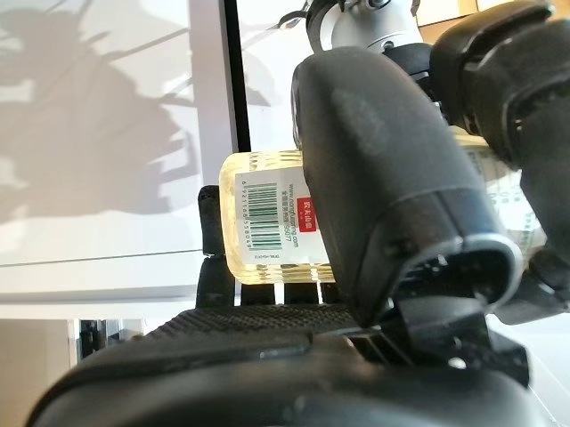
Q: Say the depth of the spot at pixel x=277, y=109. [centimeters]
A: Approximately 33.1 centimeters.
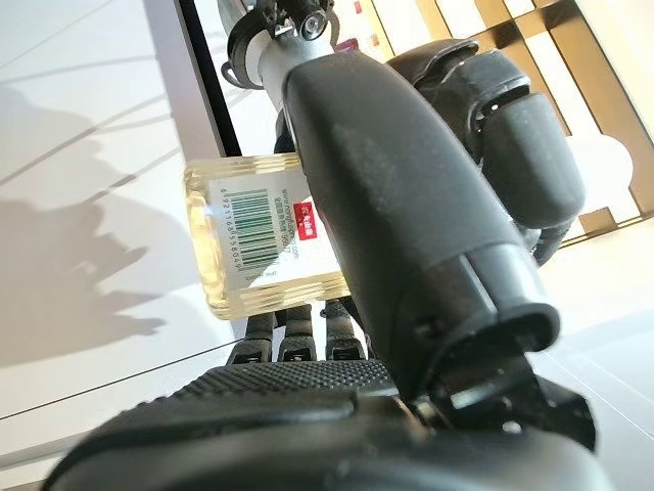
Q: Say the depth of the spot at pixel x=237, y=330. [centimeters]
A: Approximately 37.5 centimeters.
